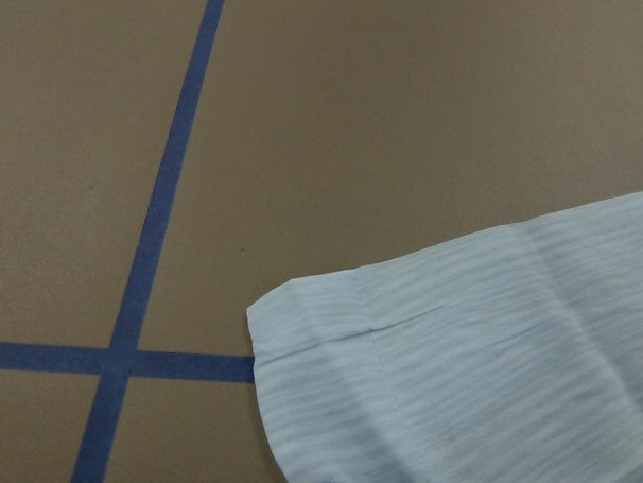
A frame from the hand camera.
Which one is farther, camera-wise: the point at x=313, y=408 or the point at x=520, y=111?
The point at x=520, y=111 sits farther back.
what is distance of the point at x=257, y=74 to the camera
Depth: 27 centimeters.
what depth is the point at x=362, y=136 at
Looks like 25 centimeters.
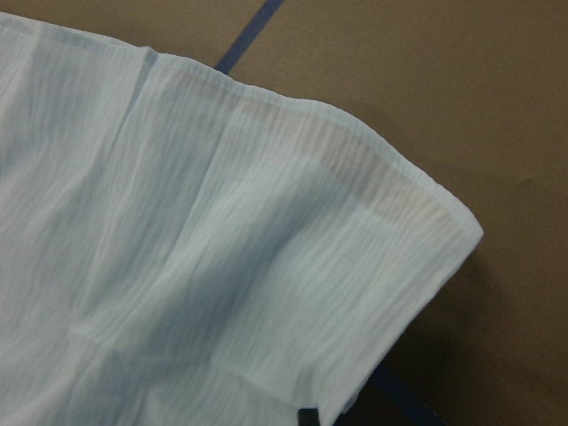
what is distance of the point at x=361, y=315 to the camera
Depth: 17 centimeters.
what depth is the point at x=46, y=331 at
Looks like 23 centimeters.
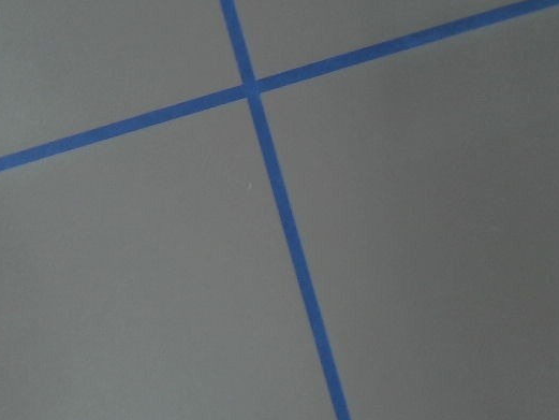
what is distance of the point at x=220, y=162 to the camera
Depth: 37 centimeters.
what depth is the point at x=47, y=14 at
Looks like 37 centimeters.
